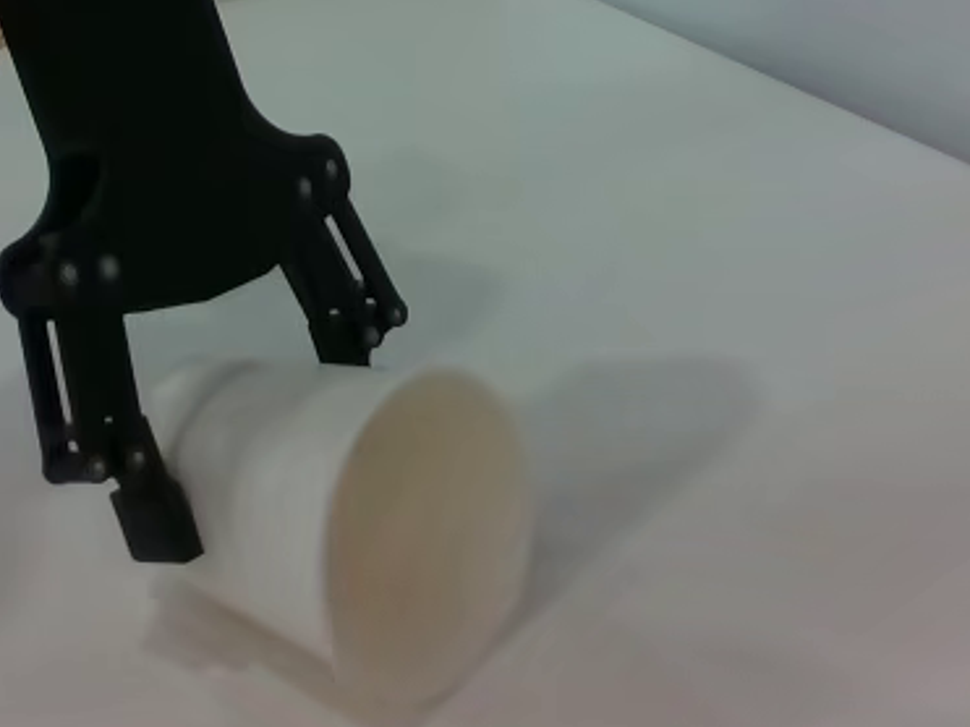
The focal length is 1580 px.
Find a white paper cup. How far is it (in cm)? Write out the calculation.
Pixel: (364, 506)
Edges: (336, 674), (345, 371)
Apparent span = √((345 - 336)² + (674 - 371)²) = 303 px
Actual span ≈ 6.1 cm
Distance from the camera = focal length × actual span / apparent span = 1580 × 6.1 / 303 = 31.8 cm
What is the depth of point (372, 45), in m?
0.723
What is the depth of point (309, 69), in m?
0.699
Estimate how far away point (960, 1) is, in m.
0.565
